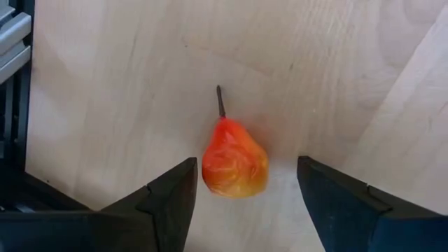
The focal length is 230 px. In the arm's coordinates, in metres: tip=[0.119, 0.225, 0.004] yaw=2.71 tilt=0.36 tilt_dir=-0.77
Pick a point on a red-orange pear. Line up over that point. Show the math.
Red-orange pear: at (235, 162)
Going straight down, the gripper lands at: (246, 165)
Offset right in the image ≈ -0.001 m
Offset up in the image ≈ 0.007 m
Image right, in the arm's axes = (cos(yaw), sin(yaw)) = (cos(2.71), sin(2.71)) = (-0.908, 0.418)
Image up, in the arm's axes = (-sin(yaw), cos(yaw)) = (-0.418, -0.908)
Move = offset right × image right + offset up × image up = -0.001 × (-0.908, 0.418) + 0.007 × (-0.418, -0.908) = (-0.002, -0.007) m
Target = tip + move = (0.119, 0.225) + (-0.002, -0.007) = (0.117, 0.218) m
Length of the move = √((-0.002)² + (-0.007)²) = 0.007 m
Already lined up (within 0.02 m)? 0.007 < 0.02, so yes
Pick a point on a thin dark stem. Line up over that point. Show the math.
Thin dark stem: at (218, 87)
Going straight down, the gripper lands at: (246, 165)
Offset right in the image ≈ -0.014 m
Offset up in the image ≈ 0.036 m
Image right, in the arm's axes = (cos(yaw), sin(yaw)) = (cos(2.71), sin(2.71)) = (-0.908, 0.418)
Image up, in the arm's axes = (-sin(yaw), cos(yaw)) = (-0.418, -0.908)
Move = offset right × image right + offset up × image up = -0.014 × (-0.908, 0.418) + 0.036 × (-0.418, -0.908) = (-0.002, -0.039) m
Target = tip + move = (0.119, 0.225) + (-0.002, -0.039) = (0.117, 0.186) m
Length of the move = √((-0.002)² + (-0.039)²) = 0.039 m
Already lined up (within 0.02 m)? 0.039 ≥ 0.02, so no
